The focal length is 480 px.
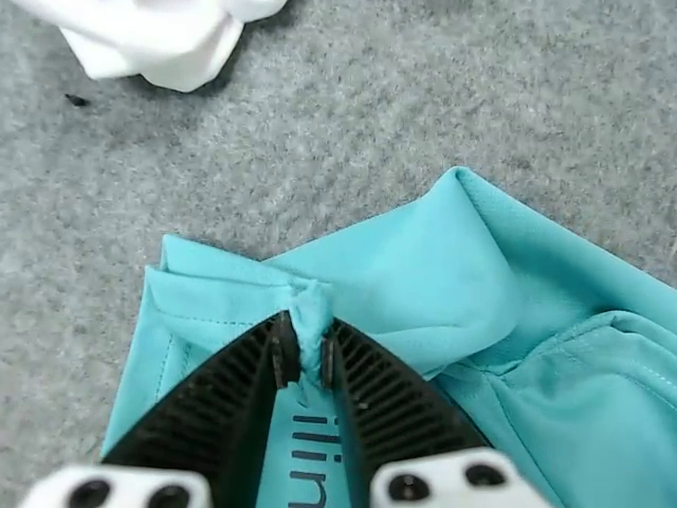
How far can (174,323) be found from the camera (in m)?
0.153

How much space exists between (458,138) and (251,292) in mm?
97

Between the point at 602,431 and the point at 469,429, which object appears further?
the point at 602,431

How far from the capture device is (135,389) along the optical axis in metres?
0.152

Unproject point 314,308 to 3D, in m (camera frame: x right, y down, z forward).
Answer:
(-0.003, 0.017, 0.133)

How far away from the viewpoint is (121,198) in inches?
6.73

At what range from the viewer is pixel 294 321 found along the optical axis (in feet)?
0.425

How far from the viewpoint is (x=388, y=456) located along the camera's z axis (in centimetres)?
8.3

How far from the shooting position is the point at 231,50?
6.68 inches

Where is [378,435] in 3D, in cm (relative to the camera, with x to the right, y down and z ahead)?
(0.9, 3.4, 8.7)

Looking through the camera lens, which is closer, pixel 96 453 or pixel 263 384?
pixel 263 384

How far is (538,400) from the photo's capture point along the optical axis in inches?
6.16

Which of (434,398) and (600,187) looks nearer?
(434,398)

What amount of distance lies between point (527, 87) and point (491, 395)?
115 mm

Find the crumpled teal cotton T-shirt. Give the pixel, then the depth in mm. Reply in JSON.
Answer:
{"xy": [444, 275], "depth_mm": 154}

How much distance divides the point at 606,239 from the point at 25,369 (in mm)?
216

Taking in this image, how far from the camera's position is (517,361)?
0.163 meters

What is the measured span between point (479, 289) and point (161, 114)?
0.125m
